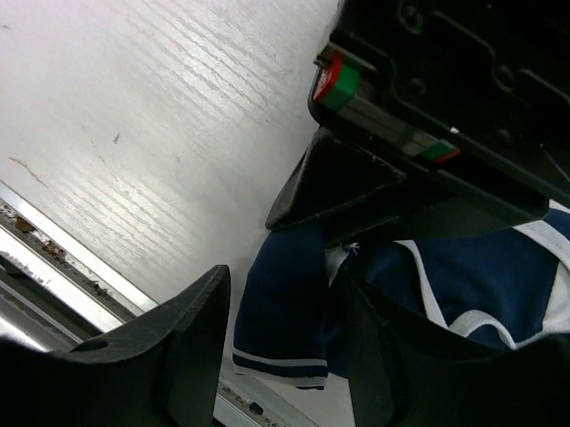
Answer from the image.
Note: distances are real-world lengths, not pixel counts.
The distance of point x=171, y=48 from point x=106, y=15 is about one inch.
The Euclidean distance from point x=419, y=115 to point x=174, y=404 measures three inches.
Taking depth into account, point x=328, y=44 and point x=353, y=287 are three inches apart.
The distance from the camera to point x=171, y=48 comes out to six inches.
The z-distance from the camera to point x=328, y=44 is three inches.
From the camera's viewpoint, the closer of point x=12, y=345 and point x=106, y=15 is point x=12, y=345.
